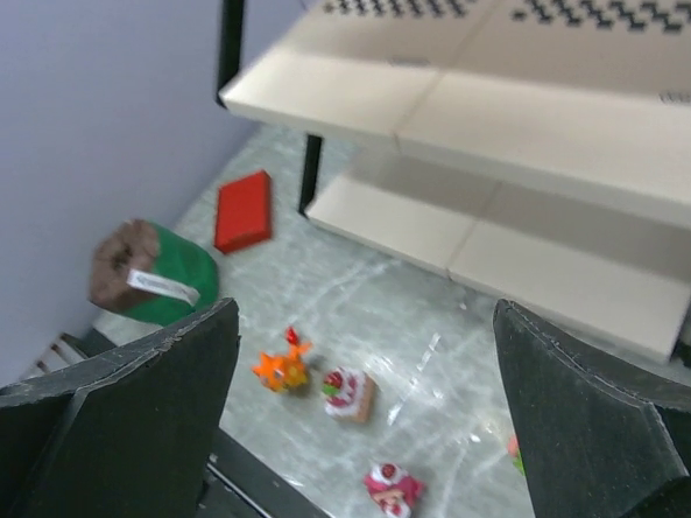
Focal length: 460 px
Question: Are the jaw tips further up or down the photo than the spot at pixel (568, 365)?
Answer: Up

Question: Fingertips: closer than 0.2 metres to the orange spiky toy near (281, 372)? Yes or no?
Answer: No

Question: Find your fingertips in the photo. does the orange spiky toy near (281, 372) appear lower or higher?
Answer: Lower

